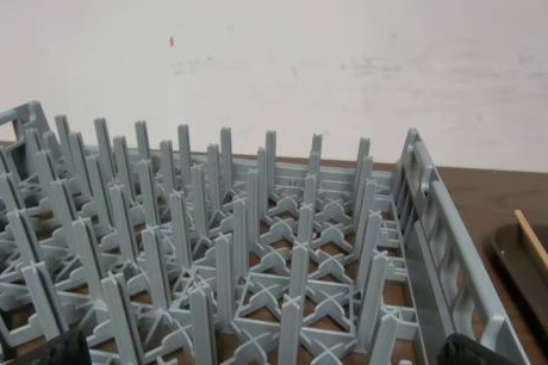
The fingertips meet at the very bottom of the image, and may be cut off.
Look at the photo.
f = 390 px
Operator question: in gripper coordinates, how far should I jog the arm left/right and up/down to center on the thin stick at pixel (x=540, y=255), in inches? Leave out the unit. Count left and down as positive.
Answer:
-10.6, 5.1
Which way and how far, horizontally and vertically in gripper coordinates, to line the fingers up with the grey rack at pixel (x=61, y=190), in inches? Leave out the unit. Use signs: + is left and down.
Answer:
6.8, 2.0
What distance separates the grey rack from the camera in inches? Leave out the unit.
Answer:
12.8
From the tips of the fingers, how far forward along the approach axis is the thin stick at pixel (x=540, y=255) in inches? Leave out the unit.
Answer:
9.9
